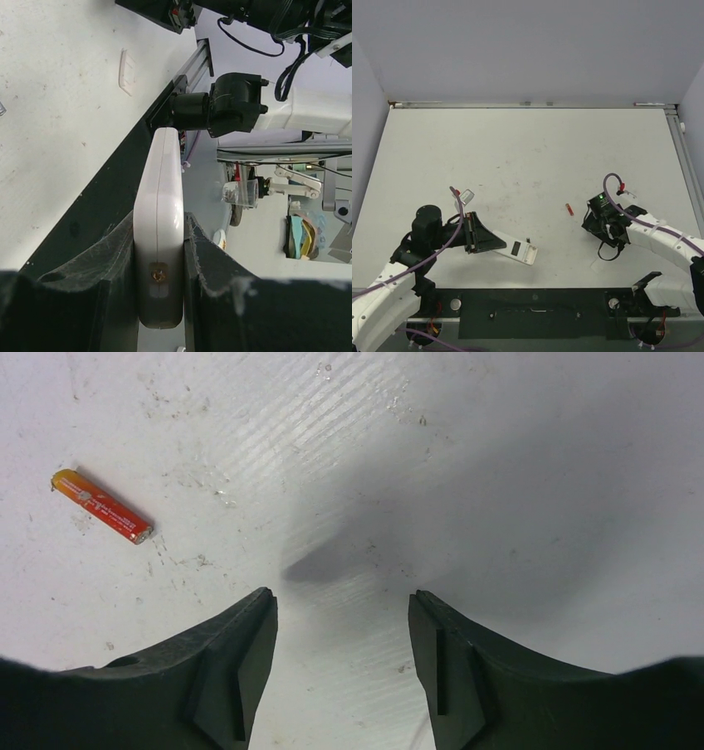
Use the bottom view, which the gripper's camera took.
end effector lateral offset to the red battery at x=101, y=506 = left by 10 cm
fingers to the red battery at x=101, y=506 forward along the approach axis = 3 cm
